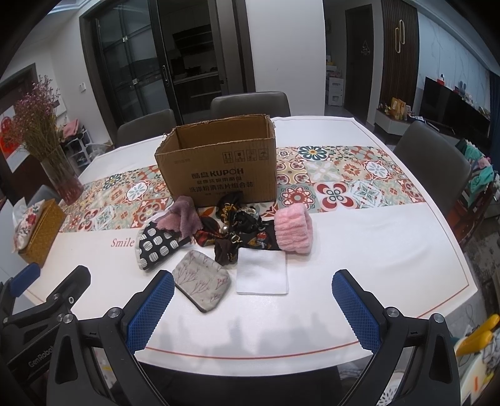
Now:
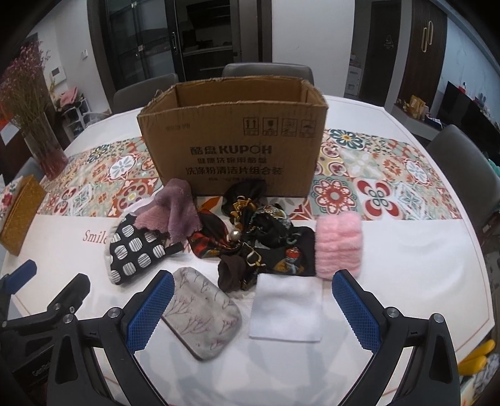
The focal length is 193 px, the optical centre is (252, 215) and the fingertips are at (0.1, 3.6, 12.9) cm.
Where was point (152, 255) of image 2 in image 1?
[169, 247]
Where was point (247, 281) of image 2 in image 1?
[233, 254]
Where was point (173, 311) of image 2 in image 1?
[185, 280]
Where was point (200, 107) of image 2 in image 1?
[195, 148]
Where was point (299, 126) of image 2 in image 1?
[257, 153]
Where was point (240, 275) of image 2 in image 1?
[227, 250]
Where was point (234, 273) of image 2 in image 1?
[224, 249]
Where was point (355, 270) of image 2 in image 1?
[304, 241]
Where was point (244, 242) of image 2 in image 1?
[231, 232]
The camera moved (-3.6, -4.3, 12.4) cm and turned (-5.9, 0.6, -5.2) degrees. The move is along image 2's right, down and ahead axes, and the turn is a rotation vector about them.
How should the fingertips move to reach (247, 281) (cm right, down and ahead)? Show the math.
Same point in image 1: (233, 254)
Lens distortion: small
With the camera's turn undone = (233, 254) rotated by (5.9, -0.6, 5.2) degrees = (229, 232)
Parallax in y = 232 - 281 = -49 px
Pixels from centre = 232 - 215 = 17 px
Depth = (focal length * move down - pixels from centre * move ahead) / parallax = (193 * (-4.3) - 17 * 12.4) / (-49) = (-829.9 - 210.8) / (-49) = -1040.7 / (-49) = 21.2 cm
Right of the camera ~ -0.6 cm
Down from the camera ~ 7.6 cm
From the fingertips = (right, down, depth) - fingertips = (-0.6, 7.6, 21.2) - (0.1, 3.6, 12.9) = (-0.7, 4.0, 8.3) cm
Between the fingers? no
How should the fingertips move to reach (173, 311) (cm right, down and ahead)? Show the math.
Same point in image 1: (185, 280)
Lens distortion: too large to triangulate
Depth by eye ~ 19.3 cm
Right of the camera ~ -9.3 cm
Down from the camera ~ 11.3 cm
From the fingertips = (right, down, depth) - fingertips = (-9.3, 11.3, 19.3) - (0.1, 3.6, 12.9) = (-9.4, 7.7, 6.4) cm
Between the fingers? no
